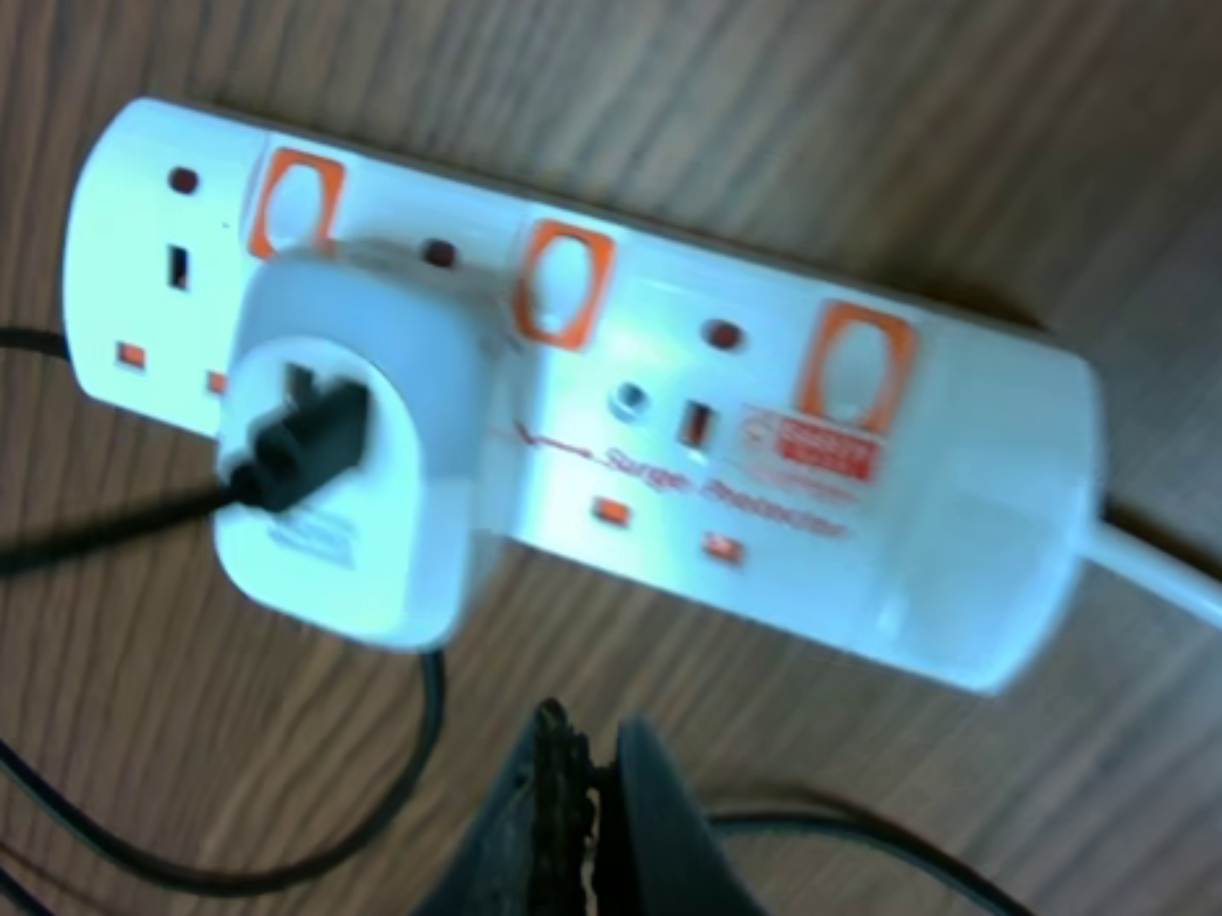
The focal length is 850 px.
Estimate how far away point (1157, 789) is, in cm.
18.2
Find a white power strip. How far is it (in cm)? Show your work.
Pixel: (807, 446)
Edges: (527, 542), (627, 222)
Span in pixels = sqrt((627 - 527)^2 + (542 - 222)^2) = 335 px
Physical span: about 6.4 cm
Depth = focal length * physical span / span in pixels = 850 * 6.4 / 335 = 16.2 cm
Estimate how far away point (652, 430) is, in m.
0.155
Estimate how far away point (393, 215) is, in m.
0.157
